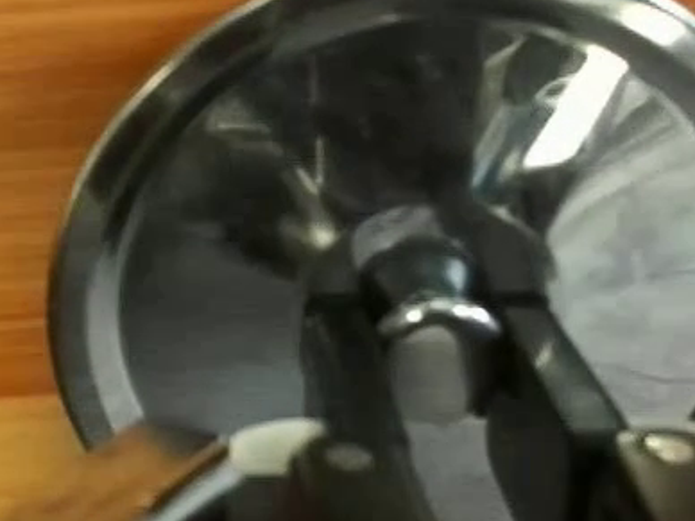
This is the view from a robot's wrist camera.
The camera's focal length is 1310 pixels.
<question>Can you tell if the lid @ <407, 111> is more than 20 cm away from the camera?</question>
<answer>no</answer>
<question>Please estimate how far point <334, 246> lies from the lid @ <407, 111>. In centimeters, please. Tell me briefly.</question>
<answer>The distance separating point <334, 246> and the lid @ <407, 111> is roughly 2.0 cm.</answer>
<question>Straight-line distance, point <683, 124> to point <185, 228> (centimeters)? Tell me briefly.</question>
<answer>A straight line from point <683, 124> to point <185, 228> would be 6.6 cm long.</answer>
